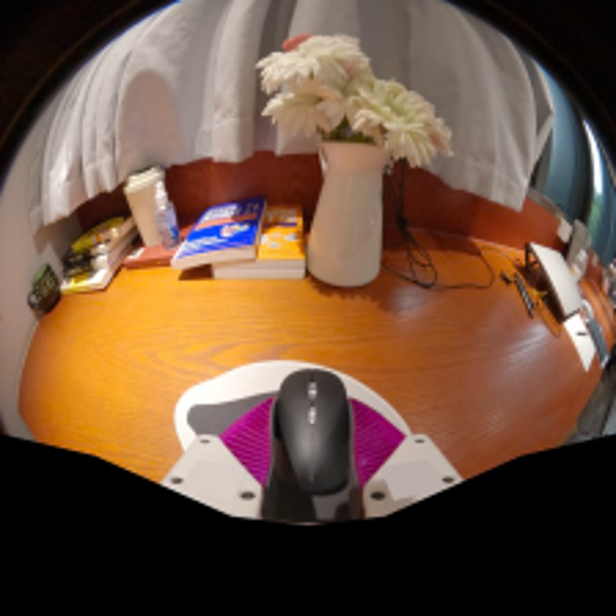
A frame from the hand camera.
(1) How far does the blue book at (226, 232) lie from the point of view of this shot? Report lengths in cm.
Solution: 38.0 cm
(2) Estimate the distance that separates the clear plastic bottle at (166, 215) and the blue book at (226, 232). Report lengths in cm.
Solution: 12.5 cm
